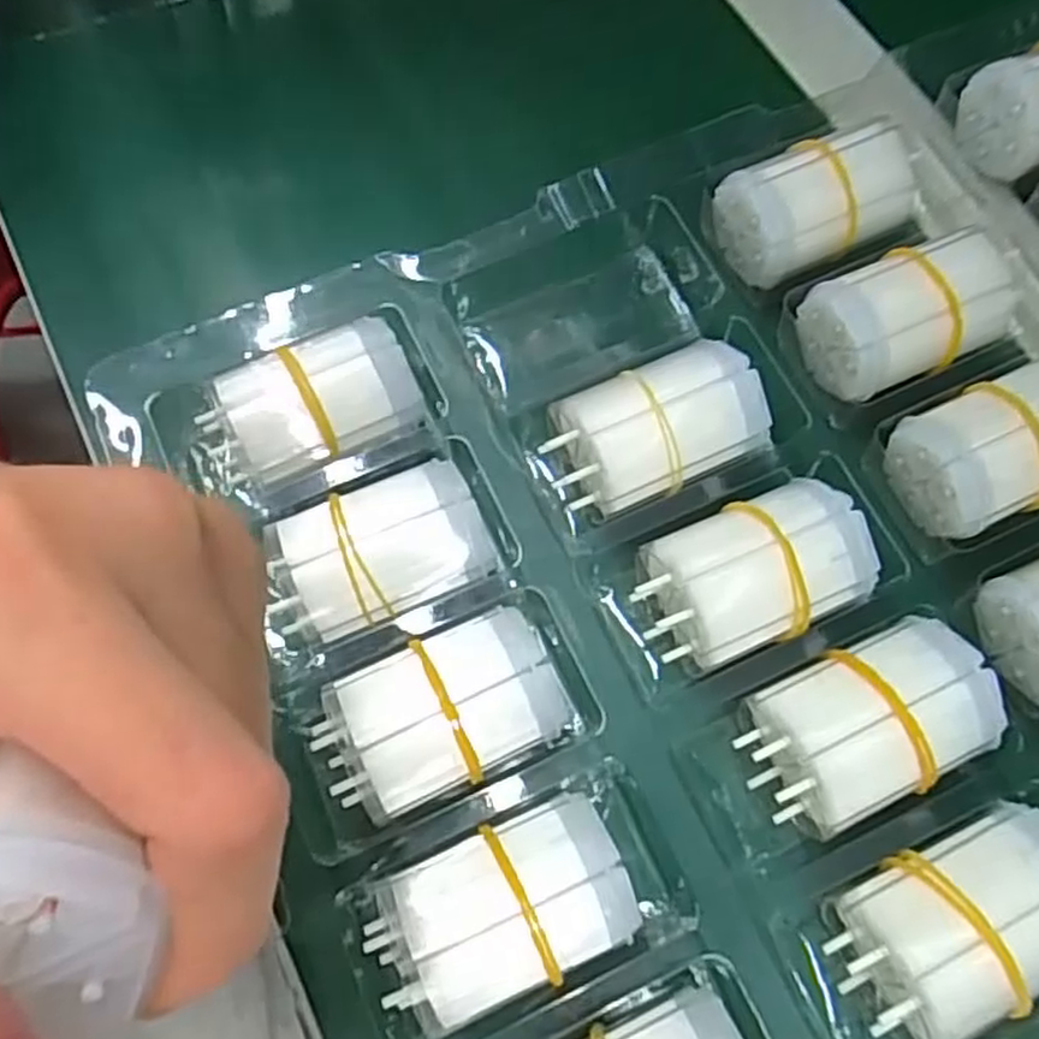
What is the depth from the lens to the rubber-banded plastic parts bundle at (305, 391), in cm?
26.4
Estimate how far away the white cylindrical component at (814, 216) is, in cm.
29.3
